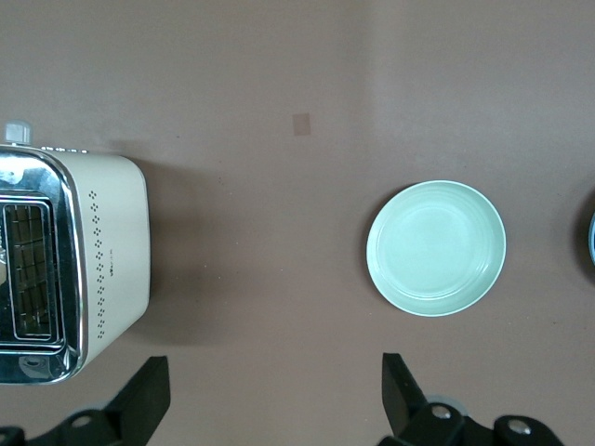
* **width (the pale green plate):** 20.0 centimeters
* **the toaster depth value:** 40.4 centimeters
